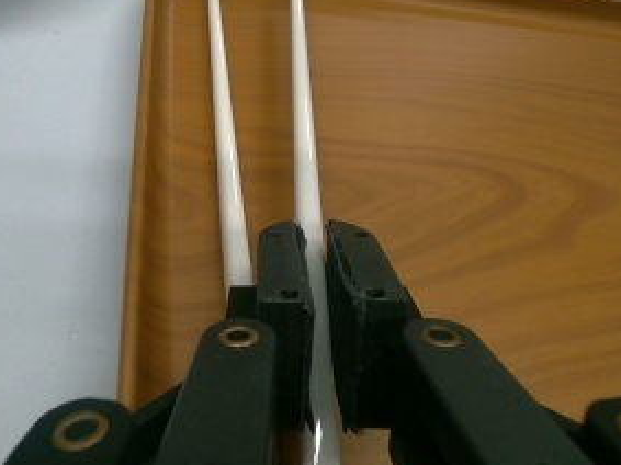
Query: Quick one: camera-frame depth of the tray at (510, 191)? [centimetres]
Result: 16
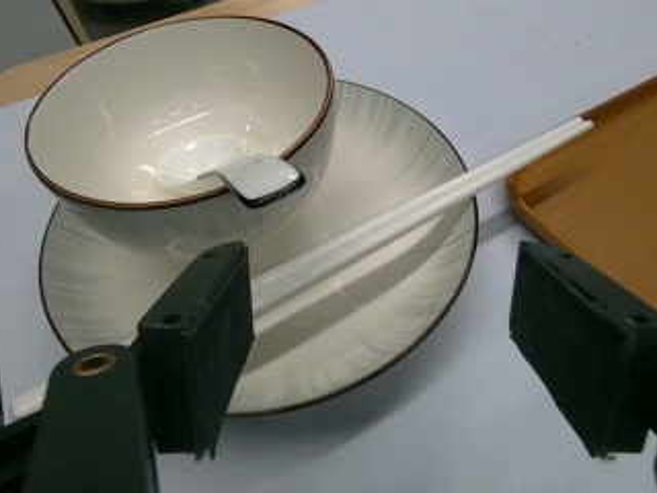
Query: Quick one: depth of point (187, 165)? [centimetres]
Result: 21
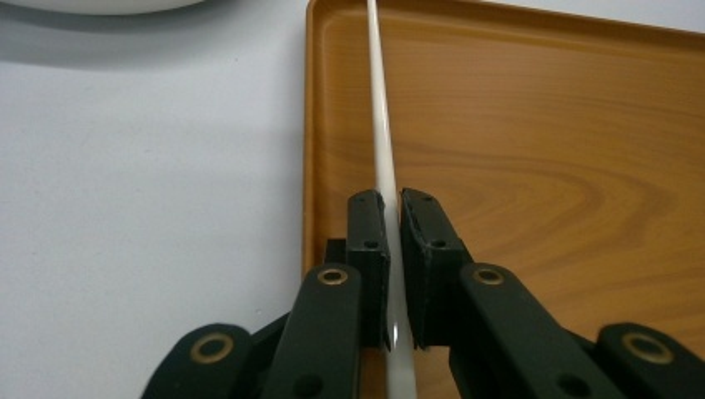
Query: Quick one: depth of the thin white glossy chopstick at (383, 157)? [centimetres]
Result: 12
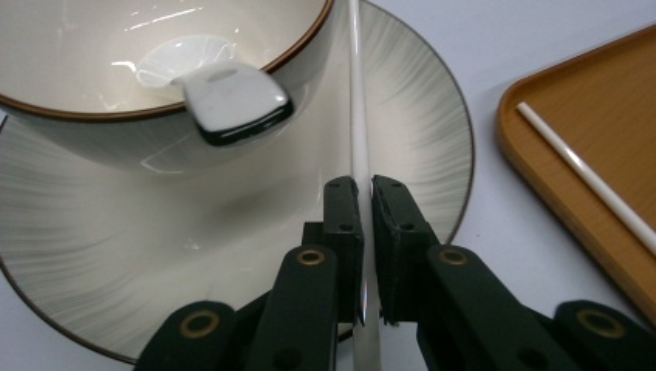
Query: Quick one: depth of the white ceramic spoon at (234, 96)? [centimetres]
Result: 6
